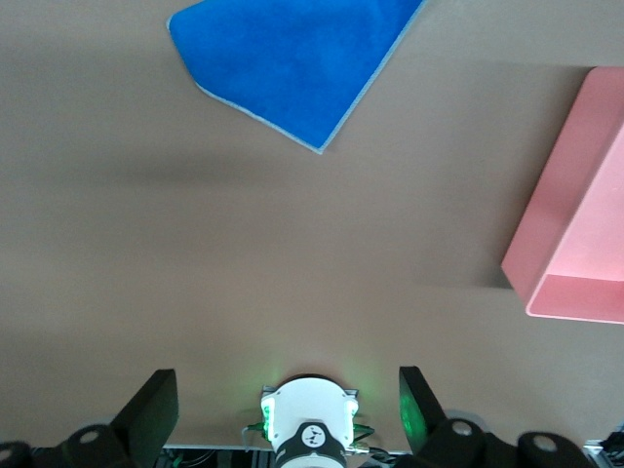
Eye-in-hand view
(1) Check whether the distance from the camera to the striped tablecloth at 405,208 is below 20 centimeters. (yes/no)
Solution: I'd need a view that shows the striped tablecloth, and this one doesn't.
(2) The spot at pixel 57,424 — depth? Round it.
Solution: I'd say 76 centimeters.
(3) Please tell me the depth of the cloth at 292,58 as seen from the camera. Round it.
Solution: The cloth at 292,58 sits about 44 centimeters away.
(4) how far away is the spot at pixel 331,195 from the camera in this shot
Round it.
Solution: Estimated at 53 centimeters.
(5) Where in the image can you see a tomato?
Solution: I don't see the tomato anywhere in the frame.
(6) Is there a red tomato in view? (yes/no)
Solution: no
